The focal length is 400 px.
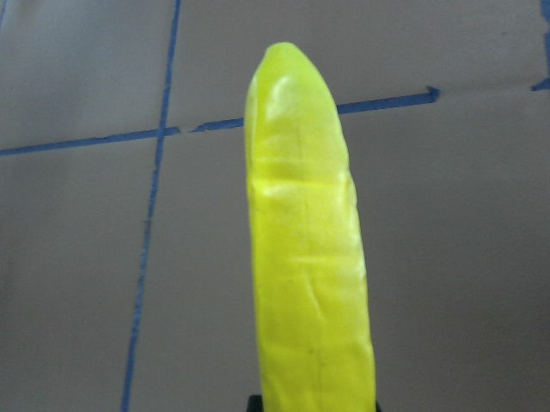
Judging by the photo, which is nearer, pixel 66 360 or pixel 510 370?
pixel 510 370

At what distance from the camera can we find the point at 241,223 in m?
0.40

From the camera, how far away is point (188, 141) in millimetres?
456

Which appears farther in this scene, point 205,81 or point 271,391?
point 205,81

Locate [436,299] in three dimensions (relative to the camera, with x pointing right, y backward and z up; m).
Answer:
(0.127, -0.314, -0.075)

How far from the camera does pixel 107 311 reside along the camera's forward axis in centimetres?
44.8

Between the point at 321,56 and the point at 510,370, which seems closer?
the point at 510,370

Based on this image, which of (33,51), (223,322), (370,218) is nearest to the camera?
(370,218)

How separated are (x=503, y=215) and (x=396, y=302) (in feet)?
0.35

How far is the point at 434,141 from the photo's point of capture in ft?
1.12

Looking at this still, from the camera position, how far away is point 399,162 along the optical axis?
1.151ft

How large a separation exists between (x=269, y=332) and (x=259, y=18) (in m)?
0.42

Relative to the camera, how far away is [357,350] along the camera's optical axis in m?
0.11

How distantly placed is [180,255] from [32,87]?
405 millimetres

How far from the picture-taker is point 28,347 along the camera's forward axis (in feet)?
1.60

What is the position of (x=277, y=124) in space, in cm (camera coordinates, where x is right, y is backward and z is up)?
(0.0, -12.4, 2.5)

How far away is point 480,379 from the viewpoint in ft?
0.95

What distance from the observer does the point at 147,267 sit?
0.44 meters

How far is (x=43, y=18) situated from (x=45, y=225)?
14.04 inches

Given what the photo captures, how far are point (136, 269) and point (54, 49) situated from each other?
1.298 feet

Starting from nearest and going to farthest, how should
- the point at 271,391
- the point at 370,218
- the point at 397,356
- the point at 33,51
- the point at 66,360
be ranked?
1. the point at 271,391
2. the point at 397,356
3. the point at 370,218
4. the point at 66,360
5. the point at 33,51

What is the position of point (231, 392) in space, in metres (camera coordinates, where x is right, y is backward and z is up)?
(-0.041, -0.366, -0.173)

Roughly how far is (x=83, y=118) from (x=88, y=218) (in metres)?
0.15
